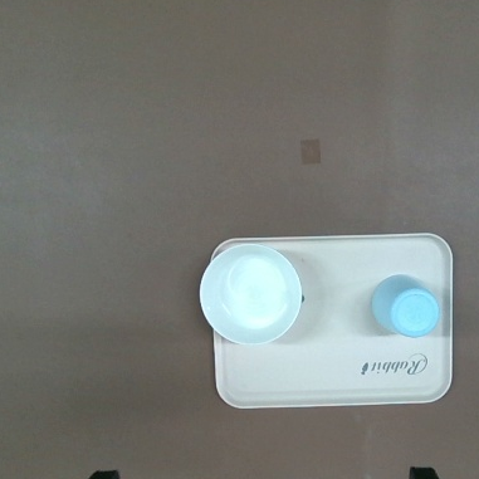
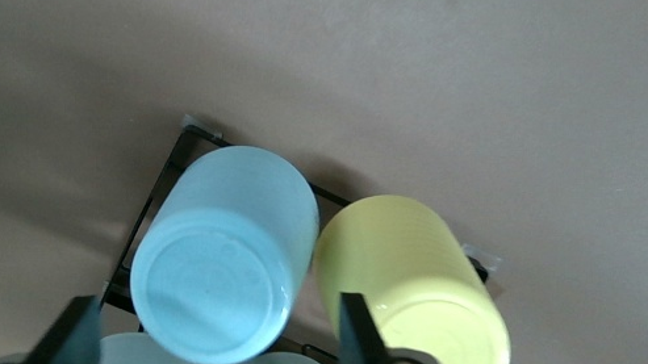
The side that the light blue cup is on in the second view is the left.
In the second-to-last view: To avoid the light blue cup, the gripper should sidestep left.
